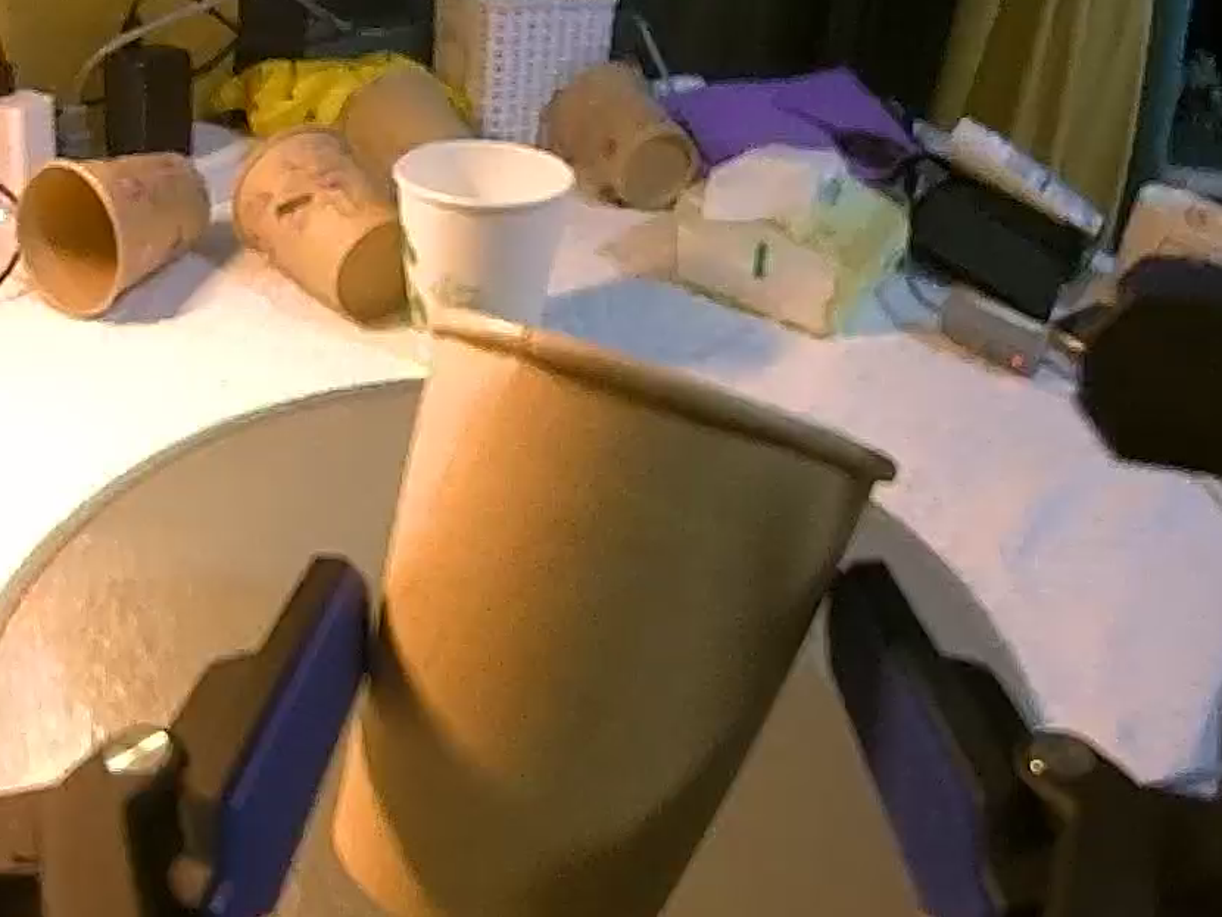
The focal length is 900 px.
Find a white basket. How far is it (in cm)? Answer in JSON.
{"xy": [504, 55], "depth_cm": 54.2}
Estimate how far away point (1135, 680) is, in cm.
25.4
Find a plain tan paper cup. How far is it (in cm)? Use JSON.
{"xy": [617, 546], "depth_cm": 10.2}
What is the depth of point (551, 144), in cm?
58.1
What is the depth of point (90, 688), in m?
0.203
